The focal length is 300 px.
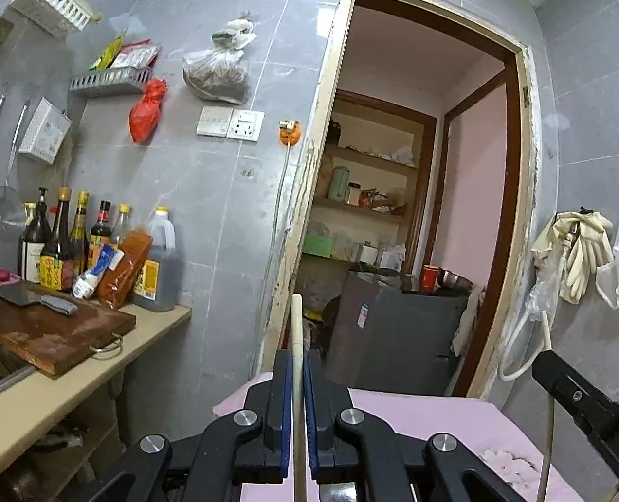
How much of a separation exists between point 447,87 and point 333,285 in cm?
173.4

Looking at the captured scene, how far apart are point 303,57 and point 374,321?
0.97 metres

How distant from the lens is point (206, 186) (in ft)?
2.42

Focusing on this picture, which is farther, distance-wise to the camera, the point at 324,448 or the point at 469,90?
the point at 469,90

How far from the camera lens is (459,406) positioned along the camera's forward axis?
0.47m

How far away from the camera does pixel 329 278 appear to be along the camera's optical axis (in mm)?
2049

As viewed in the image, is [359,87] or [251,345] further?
[359,87]

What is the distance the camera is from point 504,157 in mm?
1162

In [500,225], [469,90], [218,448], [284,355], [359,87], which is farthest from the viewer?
[359,87]

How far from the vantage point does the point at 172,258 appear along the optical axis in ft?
2.21

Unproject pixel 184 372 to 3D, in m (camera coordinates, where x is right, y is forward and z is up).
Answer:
(-0.359, 0.753, -0.343)

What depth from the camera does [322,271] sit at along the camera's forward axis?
2047mm

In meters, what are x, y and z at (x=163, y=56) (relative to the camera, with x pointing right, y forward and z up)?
(-0.438, 0.710, 0.625)

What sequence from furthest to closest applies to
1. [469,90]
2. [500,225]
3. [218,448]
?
[469,90] > [500,225] > [218,448]

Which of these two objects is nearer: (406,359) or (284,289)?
(284,289)

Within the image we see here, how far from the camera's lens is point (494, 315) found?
2.783 feet

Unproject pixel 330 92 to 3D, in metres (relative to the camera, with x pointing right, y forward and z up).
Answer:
(0.063, 0.755, 0.447)

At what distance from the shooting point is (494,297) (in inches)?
34.35

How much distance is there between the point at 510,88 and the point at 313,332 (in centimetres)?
164.7

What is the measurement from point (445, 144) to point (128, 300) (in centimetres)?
205.8

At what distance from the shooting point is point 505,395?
0.79 meters

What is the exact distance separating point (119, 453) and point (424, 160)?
2.35 metres

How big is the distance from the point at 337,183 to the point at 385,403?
1.76 meters
